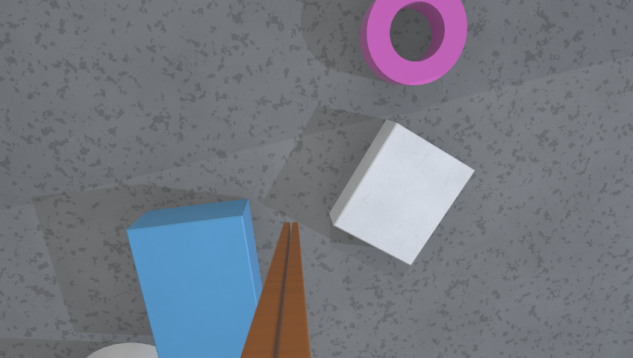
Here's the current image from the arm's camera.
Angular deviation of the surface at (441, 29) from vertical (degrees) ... 2
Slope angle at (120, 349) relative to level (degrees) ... 90
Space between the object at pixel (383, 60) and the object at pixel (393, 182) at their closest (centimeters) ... 2
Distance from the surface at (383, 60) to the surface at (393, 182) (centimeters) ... 7
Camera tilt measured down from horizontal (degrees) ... 75
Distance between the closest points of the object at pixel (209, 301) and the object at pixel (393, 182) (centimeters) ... 5
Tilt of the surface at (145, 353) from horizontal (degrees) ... 90
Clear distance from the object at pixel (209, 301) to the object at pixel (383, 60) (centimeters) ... 11
